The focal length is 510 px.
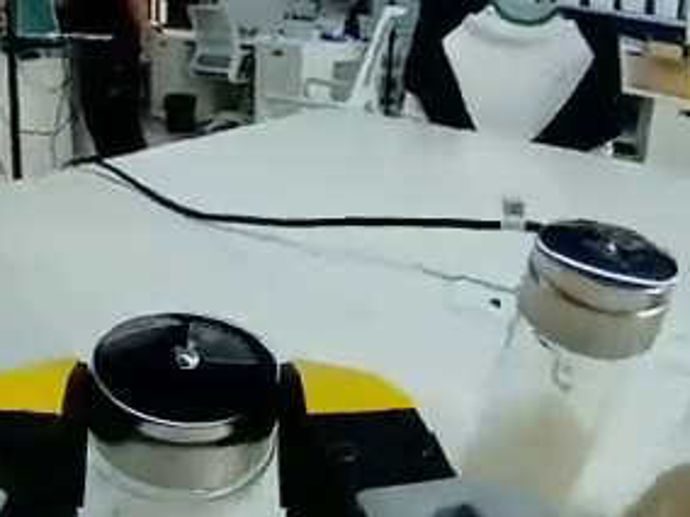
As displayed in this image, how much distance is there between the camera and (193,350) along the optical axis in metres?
0.120

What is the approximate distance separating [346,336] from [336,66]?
3391 millimetres

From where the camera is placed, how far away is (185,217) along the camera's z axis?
17.85 inches

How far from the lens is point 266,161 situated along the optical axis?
25.28 inches

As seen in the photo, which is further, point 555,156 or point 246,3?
point 246,3

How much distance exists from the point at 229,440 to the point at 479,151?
766 mm

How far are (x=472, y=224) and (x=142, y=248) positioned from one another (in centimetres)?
25.4

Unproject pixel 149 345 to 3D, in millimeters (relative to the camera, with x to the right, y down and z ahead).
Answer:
(-46, 23, 117)

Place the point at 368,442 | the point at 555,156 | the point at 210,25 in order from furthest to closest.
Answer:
the point at 210,25 > the point at 555,156 > the point at 368,442

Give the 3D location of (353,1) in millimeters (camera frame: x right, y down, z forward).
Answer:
(202, -2638, 4904)

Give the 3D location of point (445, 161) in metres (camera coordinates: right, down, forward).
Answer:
(0.148, -0.131, 0.722)

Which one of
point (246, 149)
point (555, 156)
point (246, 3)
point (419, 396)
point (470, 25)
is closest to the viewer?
point (419, 396)

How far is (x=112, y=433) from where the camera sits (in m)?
0.098

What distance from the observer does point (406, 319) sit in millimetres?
343

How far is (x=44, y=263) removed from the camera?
0.338 metres

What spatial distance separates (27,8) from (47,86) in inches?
14.25

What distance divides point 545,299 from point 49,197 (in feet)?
1.546

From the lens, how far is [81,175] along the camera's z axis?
1.691 feet

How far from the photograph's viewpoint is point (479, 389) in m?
0.280

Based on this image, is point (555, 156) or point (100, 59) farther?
point (100, 59)

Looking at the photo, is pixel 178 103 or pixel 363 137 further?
pixel 178 103

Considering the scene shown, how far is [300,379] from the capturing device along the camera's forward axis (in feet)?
0.353

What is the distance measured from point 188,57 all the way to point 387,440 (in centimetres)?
399.2
